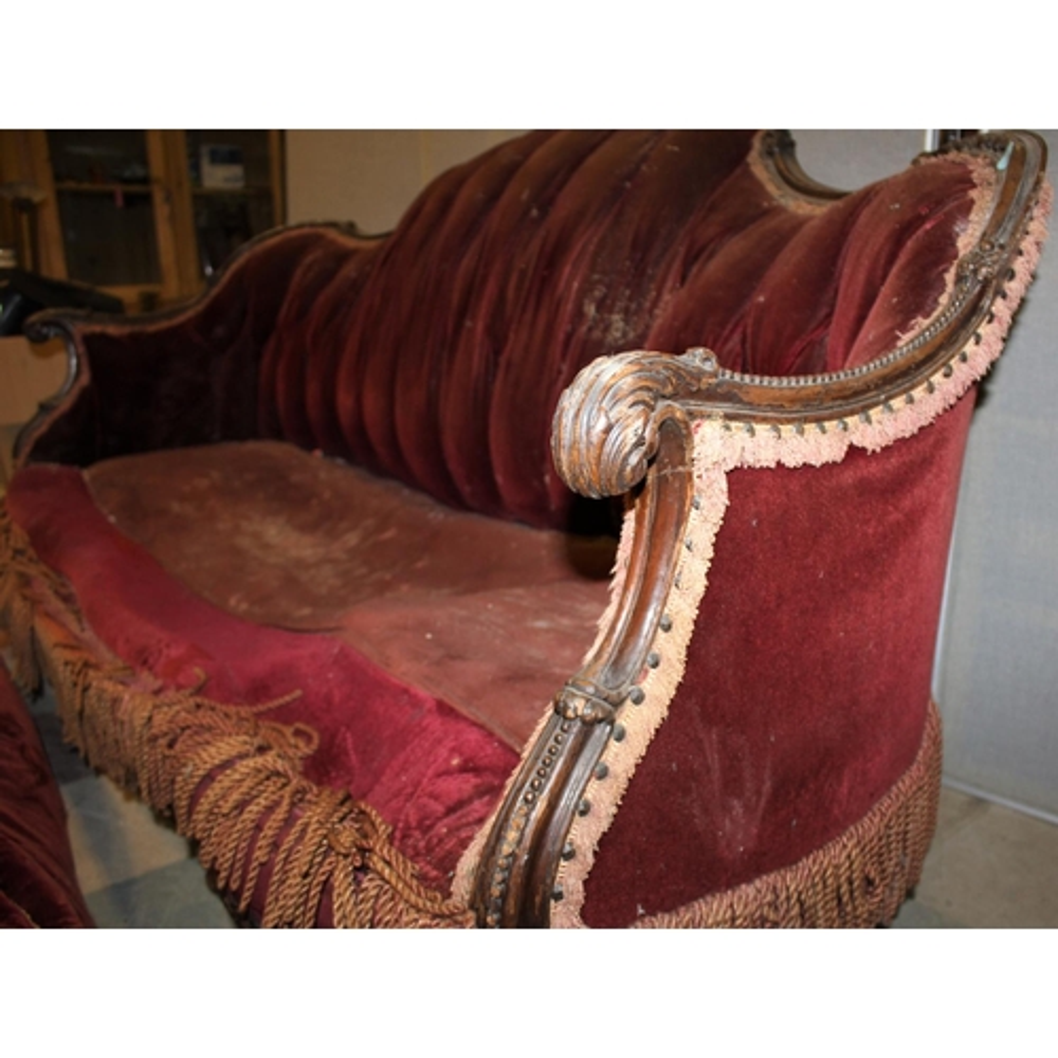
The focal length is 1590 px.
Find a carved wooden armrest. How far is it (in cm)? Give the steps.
Pixel: (654, 470)
Opposite edges: (470, 896), (1016, 134)
Span in the image = √((1016 - 470)² + (896 - 134)²) = 937 px
True span ≈ 85.0 cm
Depth = focal length × true span / span in the image = 1590 × 85.0 / 937 = 144.2 cm
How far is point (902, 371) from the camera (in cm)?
159.0
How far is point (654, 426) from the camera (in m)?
1.360
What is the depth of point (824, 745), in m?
1.705
